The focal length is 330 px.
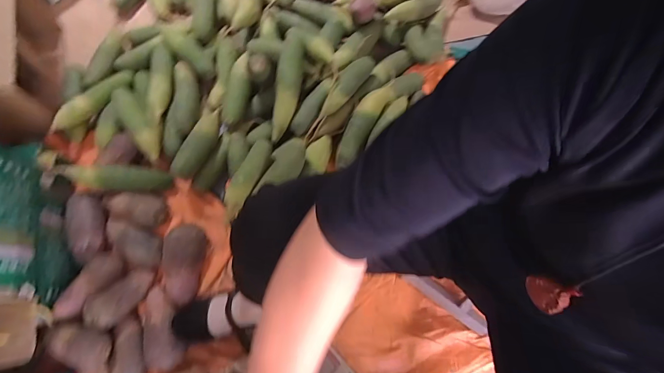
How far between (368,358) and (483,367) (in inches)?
9.54

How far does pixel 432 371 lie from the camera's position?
690 millimetres

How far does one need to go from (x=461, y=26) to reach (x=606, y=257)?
101.3 cm

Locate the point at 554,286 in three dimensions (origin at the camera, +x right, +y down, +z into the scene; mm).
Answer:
(192, 87, 287)

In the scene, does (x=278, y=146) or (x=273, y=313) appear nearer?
(x=273, y=313)

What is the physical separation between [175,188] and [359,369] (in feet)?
1.94

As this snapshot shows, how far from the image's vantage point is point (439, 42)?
0.93 m

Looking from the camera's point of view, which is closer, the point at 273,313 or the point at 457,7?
the point at 273,313

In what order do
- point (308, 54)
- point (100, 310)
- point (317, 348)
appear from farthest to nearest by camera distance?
point (308, 54) > point (100, 310) > point (317, 348)

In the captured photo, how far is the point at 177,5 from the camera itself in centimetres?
99.4

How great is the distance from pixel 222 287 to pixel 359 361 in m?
0.33

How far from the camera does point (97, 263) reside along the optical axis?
2.236 feet

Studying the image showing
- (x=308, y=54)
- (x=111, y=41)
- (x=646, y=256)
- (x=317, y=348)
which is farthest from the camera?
(x=111, y=41)

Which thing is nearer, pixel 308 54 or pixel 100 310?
pixel 100 310

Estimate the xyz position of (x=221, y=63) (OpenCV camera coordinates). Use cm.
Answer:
(-29.2, -32.6, 87.8)

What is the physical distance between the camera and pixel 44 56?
96.6 cm

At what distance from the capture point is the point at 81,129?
835 mm

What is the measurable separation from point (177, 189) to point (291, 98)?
0.36 m

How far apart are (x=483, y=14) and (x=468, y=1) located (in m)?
0.07

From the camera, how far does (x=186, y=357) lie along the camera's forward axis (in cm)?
67.8

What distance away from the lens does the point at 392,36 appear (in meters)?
0.96

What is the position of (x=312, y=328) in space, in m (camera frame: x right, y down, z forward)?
(-0.016, 0.117, 0.273)

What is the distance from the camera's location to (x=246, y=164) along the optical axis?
73.3cm
